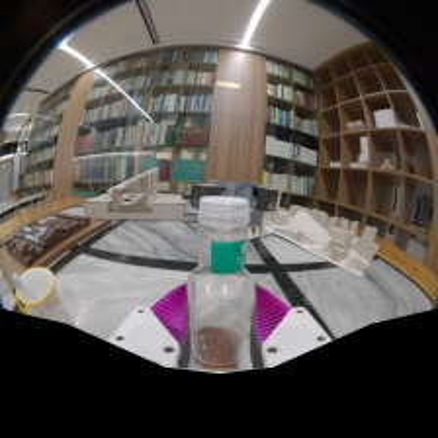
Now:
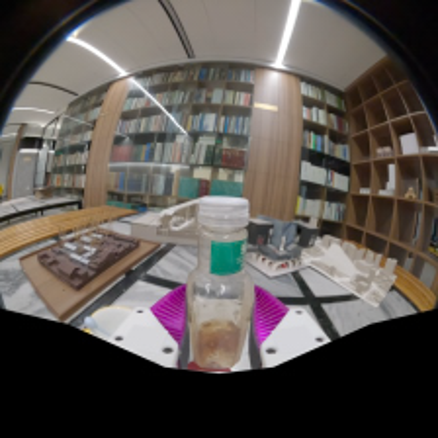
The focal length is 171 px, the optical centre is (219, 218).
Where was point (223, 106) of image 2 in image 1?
[185, 86]
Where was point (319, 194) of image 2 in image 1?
[286, 169]
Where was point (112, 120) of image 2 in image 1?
[77, 111]
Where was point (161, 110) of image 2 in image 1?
[123, 96]
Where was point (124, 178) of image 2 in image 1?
[88, 167]
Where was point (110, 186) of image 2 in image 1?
[76, 177]
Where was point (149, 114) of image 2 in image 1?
[111, 101]
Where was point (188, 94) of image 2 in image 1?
[150, 78]
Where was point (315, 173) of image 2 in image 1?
[281, 147]
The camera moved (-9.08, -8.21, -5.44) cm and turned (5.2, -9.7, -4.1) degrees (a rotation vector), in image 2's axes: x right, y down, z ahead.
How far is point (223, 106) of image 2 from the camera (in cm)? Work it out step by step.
Match in image 1: (185, 86)
Lens distortion: too large to triangulate
Depth ≈ 216.7 cm
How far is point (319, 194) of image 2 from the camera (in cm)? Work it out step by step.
Match in image 1: (286, 169)
Lens distortion: too large to triangulate
Depth ≈ 232.7 cm
